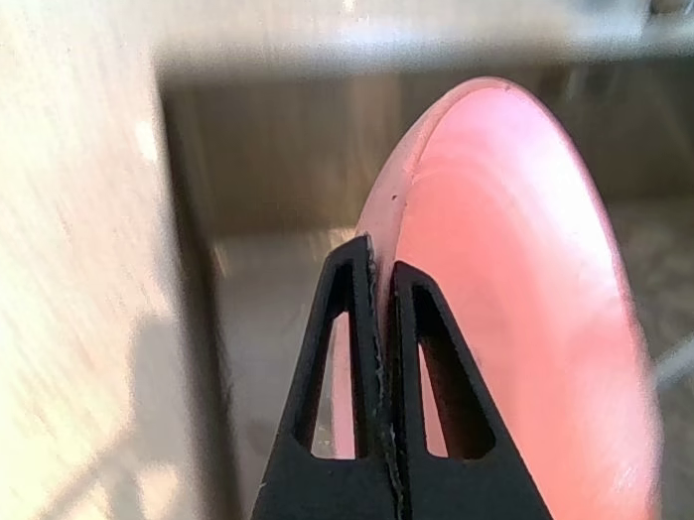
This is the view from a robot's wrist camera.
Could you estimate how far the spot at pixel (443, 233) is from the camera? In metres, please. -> 0.178 m.
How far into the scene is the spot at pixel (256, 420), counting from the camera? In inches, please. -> 18.3 in.
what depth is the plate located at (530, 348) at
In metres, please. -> 0.195 m.
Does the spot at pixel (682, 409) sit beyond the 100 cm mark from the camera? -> No.
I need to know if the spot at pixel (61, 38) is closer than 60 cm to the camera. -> Yes.
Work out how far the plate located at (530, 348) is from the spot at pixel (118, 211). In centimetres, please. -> 18.6 cm.
